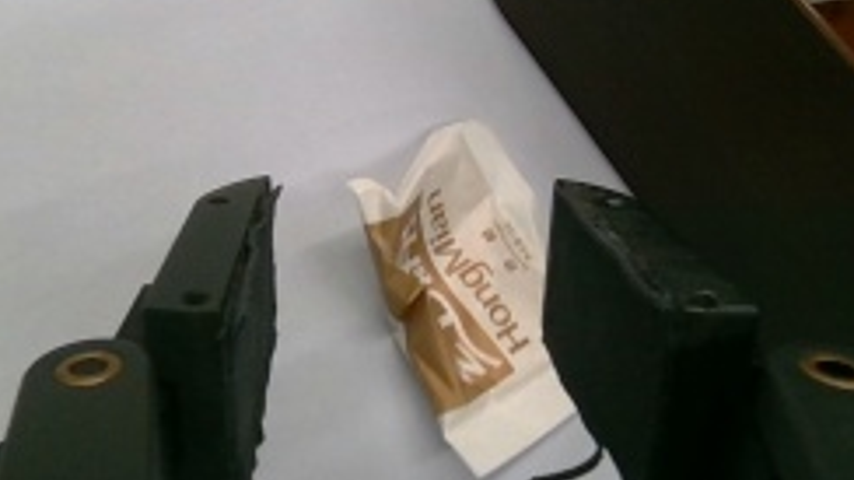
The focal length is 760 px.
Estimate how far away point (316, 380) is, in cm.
14.6
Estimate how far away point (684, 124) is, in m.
0.149
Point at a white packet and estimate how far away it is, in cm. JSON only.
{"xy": [453, 225], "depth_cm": 16.0}
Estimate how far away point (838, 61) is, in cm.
11.6
